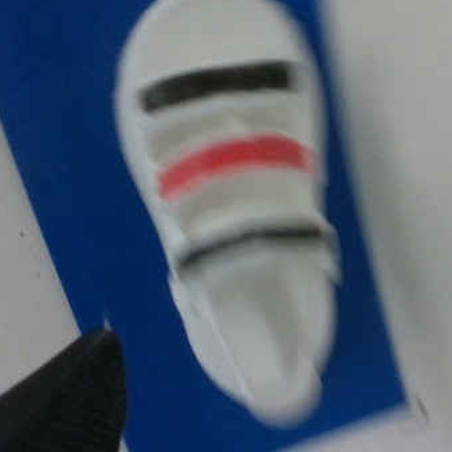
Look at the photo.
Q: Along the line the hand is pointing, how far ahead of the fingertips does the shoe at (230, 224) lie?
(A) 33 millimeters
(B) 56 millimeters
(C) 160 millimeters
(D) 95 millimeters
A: (B)
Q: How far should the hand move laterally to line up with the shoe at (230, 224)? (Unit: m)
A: Left 0.020 meters
